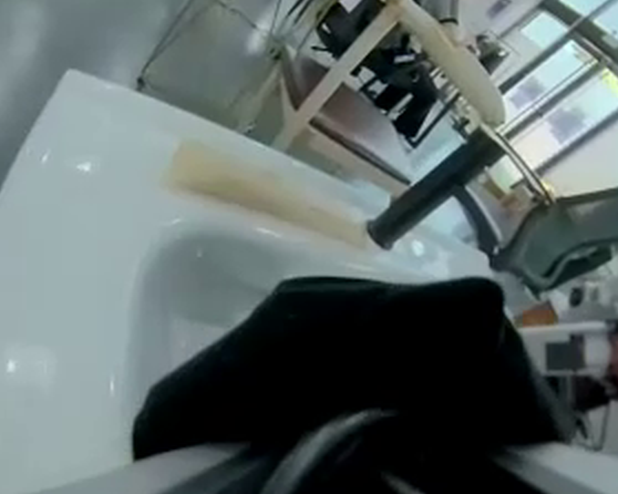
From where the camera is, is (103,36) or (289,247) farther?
(103,36)

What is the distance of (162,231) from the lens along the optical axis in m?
0.23

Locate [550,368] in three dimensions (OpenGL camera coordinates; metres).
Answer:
(0.155, -0.079, -0.174)

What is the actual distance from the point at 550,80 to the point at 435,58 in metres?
5.08

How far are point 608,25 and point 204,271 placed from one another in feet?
19.91

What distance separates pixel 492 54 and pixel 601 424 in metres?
5.74

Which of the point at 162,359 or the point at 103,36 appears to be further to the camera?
the point at 103,36

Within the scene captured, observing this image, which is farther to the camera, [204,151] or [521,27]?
[521,27]

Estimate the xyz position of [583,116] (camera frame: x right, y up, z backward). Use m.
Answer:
(3.554, 1.829, -3.405)

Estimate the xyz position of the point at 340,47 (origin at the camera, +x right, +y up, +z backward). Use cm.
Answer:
(13.4, 103.6, -160.1)

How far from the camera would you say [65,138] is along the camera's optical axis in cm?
21.6

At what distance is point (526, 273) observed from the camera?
1.00m

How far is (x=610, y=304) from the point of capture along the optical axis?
0.18 m

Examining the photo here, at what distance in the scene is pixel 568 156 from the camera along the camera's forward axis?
3.52 m

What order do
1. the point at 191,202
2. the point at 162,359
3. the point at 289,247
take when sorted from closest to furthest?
1. the point at 162,359
2. the point at 191,202
3. the point at 289,247

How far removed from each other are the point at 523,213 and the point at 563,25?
208.72 inches

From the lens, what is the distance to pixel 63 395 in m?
0.14

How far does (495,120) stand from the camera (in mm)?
607

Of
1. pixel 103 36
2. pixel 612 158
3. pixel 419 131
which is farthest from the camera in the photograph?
pixel 612 158

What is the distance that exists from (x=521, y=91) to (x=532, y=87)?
17.8cm

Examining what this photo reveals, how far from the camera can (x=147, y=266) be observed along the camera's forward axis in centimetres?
21.4

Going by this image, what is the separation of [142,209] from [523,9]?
6470 millimetres

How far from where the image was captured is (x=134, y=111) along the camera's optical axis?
0.27m
